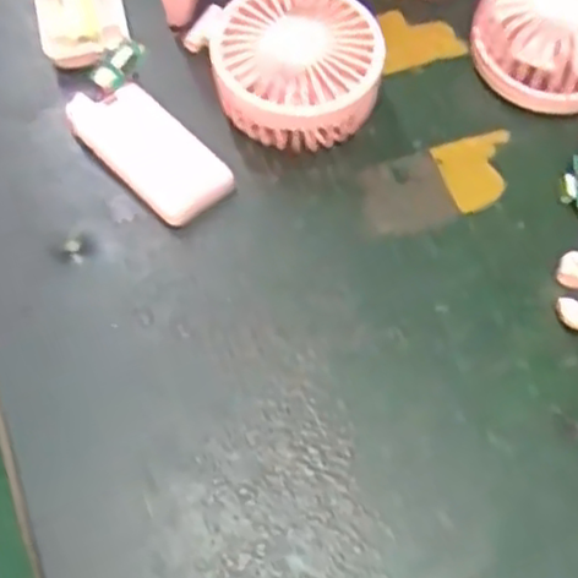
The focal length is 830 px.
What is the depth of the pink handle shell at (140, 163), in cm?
43.6
